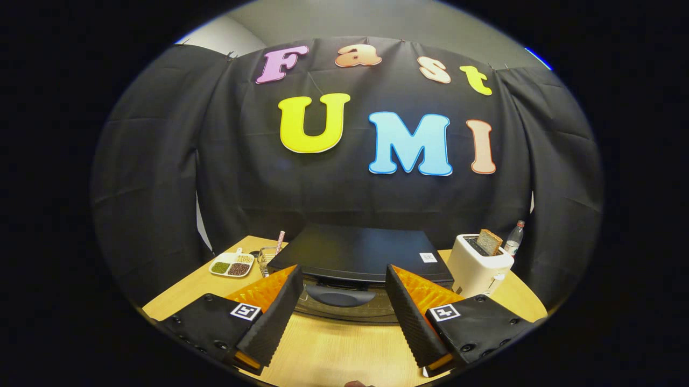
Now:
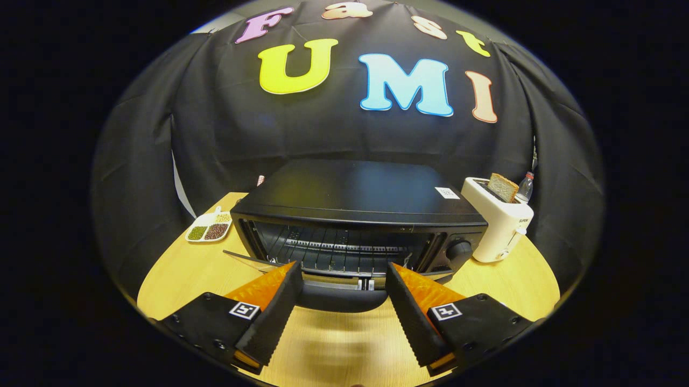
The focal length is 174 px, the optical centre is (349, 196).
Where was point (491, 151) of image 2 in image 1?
[488, 201]
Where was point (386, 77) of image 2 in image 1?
[392, 138]
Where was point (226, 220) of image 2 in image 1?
[247, 261]
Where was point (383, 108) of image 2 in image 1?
[389, 172]
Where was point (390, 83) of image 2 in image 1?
[396, 144]
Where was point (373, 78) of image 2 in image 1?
[381, 140]
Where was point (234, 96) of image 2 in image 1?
[257, 147]
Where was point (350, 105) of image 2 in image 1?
[360, 167]
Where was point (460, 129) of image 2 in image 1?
[458, 185]
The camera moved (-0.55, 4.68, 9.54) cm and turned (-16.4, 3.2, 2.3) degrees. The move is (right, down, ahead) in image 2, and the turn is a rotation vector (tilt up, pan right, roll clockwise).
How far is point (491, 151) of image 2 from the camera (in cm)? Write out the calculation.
In image 1: (488, 201)
Lens distortion: too large to triangulate
Estimated depth ≈ 55.1 cm
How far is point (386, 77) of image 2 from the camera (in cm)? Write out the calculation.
In image 1: (392, 138)
Lens distortion: too large to triangulate
Estimated depth ≈ 44.8 cm
